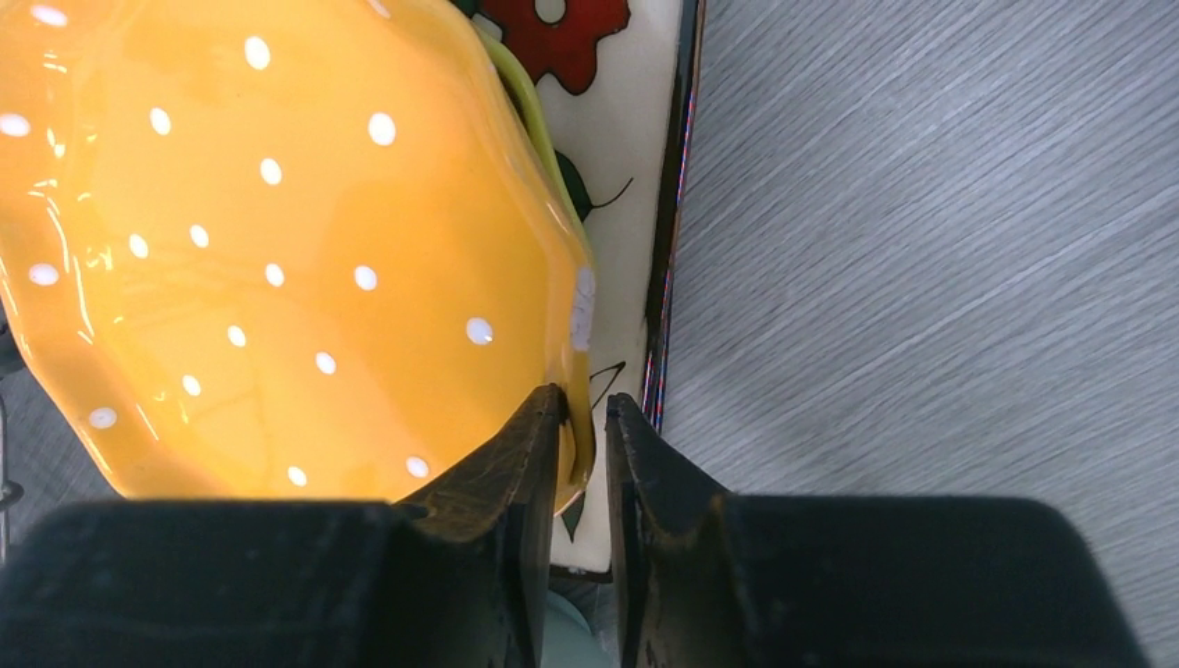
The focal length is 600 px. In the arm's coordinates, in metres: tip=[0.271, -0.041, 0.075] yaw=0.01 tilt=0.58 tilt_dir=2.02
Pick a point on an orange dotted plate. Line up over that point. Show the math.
Orange dotted plate: at (278, 251)
Spot straight below the gripper: (580, 403)
Error right in the image: about -0.089 m
Error up in the image: about 0.032 m
Image right, in the arm's axes = (cos(yaw), sin(yaw)) = (cos(0.01), sin(0.01)) = (1.000, 0.010)
Image up, in the arm's axes = (-sin(yaw), cos(yaw)) = (-0.010, 1.000)
Move = error right * image right + error up * image up = -0.089 * (1.000, 0.010) + 0.032 * (-0.010, 1.000) = (-0.089, 0.031) m
Target = tip + move = (0.271, -0.041) + (-0.089, 0.031) = (0.182, -0.010) m
Length of the move = sqrt((-0.089)^2 + 0.031^2) = 0.094 m
Already lined up (within 0.02 m)? 0.094 >= 0.02, so no
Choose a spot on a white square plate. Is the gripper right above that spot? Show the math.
White square plate: at (626, 181)
Spot straight below the gripper: (580, 403)
Error right in the image: about 0.002 m
Error up in the image: about 0.050 m
Image right, in the arm's axes = (cos(yaw), sin(yaw)) = (cos(0.01), sin(0.01)) = (1.000, 0.010)
Image up, in the arm's axes = (-sin(yaw), cos(yaw)) = (-0.010, 1.000)
Move = error right * image right + error up * image up = 0.002 * (1.000, 0.010) + 0.050 * (-0.010, 1.000) = (0.002, 0.050) m
Target = tip + move = (0.271, -0.041) + (0.002, 0.050) = (0.273, 0.009) m
Length of the move = sqrt(0.002^2 + 0.050^2) = 0.050 m
Lined up (within 0.02 m)? 0.050 >= 0.02, so no
